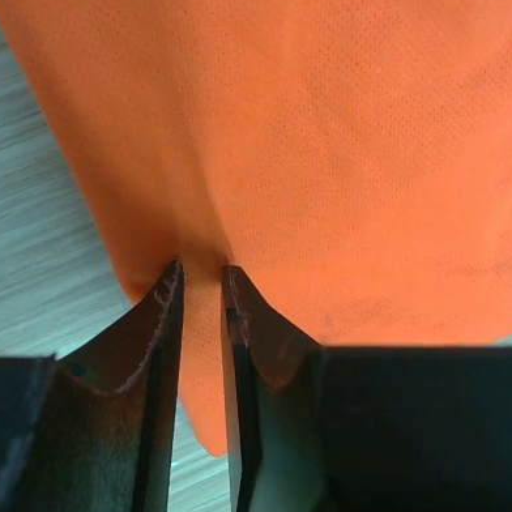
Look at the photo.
Q1. does the orange cloth located at 358,98 fall within 10cm of gripper tips
A1. yes

